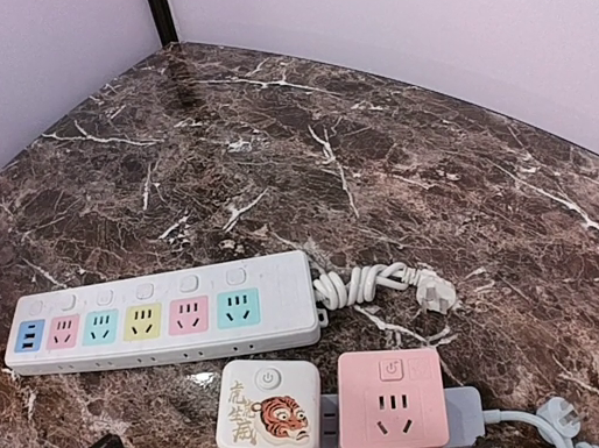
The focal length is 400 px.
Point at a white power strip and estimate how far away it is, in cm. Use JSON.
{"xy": [244, 307], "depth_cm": 31.4}
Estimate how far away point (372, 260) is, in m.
0.366
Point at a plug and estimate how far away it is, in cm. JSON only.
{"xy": [557, 412], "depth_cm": 24.1}
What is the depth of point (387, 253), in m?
0.369
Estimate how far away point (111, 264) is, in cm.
39.3
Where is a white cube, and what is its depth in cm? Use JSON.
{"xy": [269, 398], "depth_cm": 21.3}
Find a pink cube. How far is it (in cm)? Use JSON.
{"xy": [392, 390], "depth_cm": 20.9}
